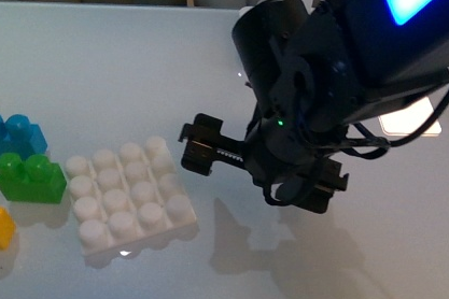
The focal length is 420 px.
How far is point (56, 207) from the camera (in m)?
0.50
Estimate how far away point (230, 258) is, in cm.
49.3
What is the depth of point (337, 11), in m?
0.21
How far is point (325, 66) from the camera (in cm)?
23.3
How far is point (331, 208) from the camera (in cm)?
43.2
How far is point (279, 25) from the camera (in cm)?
30.2
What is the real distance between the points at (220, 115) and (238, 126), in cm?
2.5
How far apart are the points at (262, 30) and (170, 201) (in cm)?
23.4
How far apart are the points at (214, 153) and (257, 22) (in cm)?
14.1
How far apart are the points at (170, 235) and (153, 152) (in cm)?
11.9
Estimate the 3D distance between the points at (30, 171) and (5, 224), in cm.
6.3
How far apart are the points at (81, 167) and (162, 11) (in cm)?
47.6
